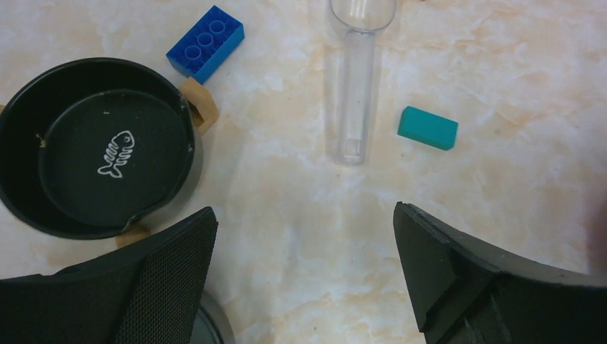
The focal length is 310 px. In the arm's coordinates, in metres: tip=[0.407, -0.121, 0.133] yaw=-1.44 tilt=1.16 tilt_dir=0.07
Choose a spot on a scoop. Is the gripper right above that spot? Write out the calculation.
Scoop: pixel (363, 16)
Going straight down, the gripper lands at: (292, 233)
Offset right in the image ≈ 0.069 m
Offset up in the image ≈ 0.217 m
Image right, in the arm's axes = (cos(yaw), sin(yaw)) = (cos(-1.44), sin(-1.44)) = (0.130, -0.991)
Image up, in the arm's axes = (-sin(yaw), cos(yaw)) = (0.991, 0.130)
Move = offset right · image right + offset up · image up = 0.069 · (0.130, -0.991) + 0.217 · (0.991, 0.130) = (0.224, -0.040) m
Target = tip + move = (0.407, -0.121) + (0.224, -0.040) = (0.631, -0.161) m
Distance to move = √(0.224² + (-0.040)²) = 0.228 m
Lined up (within 0.02 m)? 0.228 ≥ 0.02, so no
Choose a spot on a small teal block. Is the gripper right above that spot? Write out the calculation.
Small teal block: pixel (424, 127)
Going straight down, the gripper lands at: (292, 233)
Offset right in the image ≈ 0.116 m
Offset up in the image ≈ 0.093 m
Image right, in the arm's axes = (cos(yaw), sin(yaw)) = (cos(-1.44), sin(-1.44)) = (0.130, -0.991)
Image up, in the arm's axes = (-sin(yaw), cos(yaw)) = (0.991, 0.130)
Move = offset right · image right + offset up · image up = 0.116 · (0.130, -0.991) + 0.093 · (0.991, 0.130) = (0.107, -0.103) m
Target = tip + move = (0.407, -0.121) + (0.107, -0.103) = (0.514, -0.224) m
Distance to move = √(0.107² + (-0.103)²) = 0.149 m
Lined up (within 0.02 m)? 0.149 ≥ 0.02, so no
